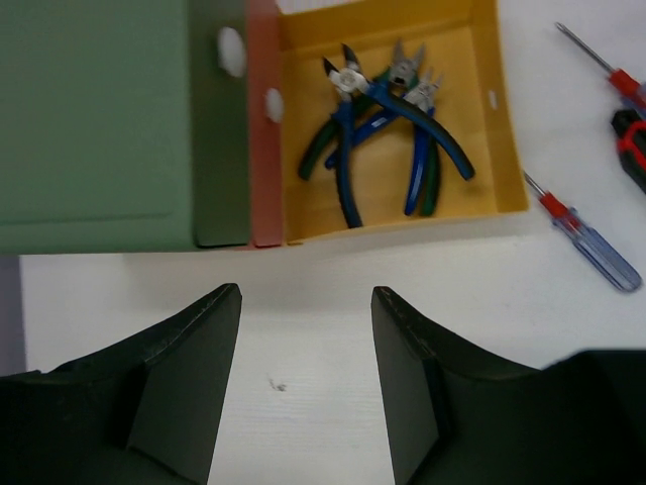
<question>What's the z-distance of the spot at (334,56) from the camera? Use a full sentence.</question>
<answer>The z-distance from the camera to the spot at (334,56) is 36.3cm.</answer>
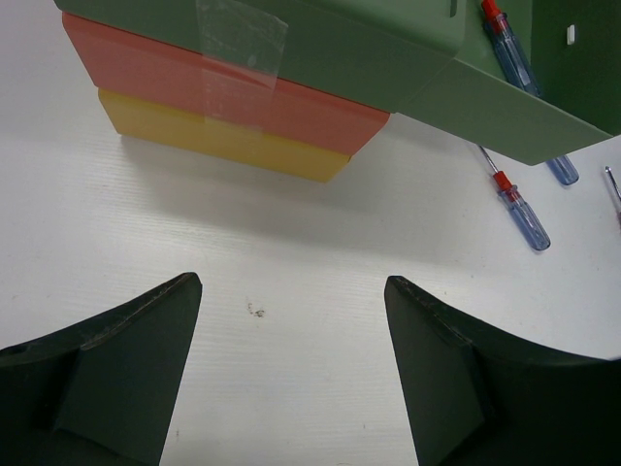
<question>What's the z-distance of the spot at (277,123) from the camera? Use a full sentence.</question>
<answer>The z-distance from the camera to the spot at (277,123) is 26.9cm.</answer>
